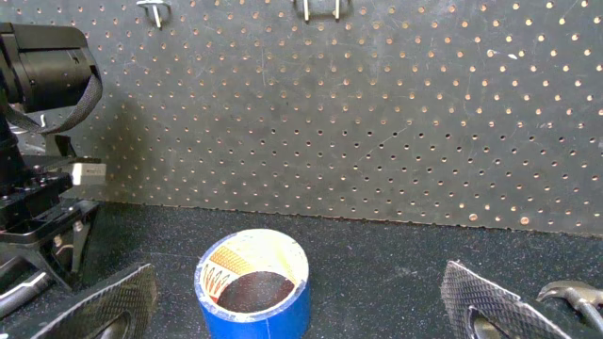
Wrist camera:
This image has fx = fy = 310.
How far into the scene is the point at column 586, row 144, counting from the camera (mm)? Roughly is fine. 281 mm
Distance of the point at column 222, row 18 from camera < 170 mm? (Y/N) N
The point at column 377, row 132 — depth (mm)? Roughly is fine. 313 mm
How far does the camera sit from the point at column 64, row 49 (mm)? Roughly is fine. 264 mm
the depth at the point at column 241, row 84 (mm)? Roughly is fine. 321 mm
What's the depth to the point at column 510, row 192 (mm)? Roughly is fine. 310 mm
How far is the point at column 344, row 91 from me, looking through this camera (mm)? Roughly is fine. 304 mm
What's the distance between the point at column 377, row 132 and the point at column 64, row 49 (mm)? Roughly is fine. 293 mm
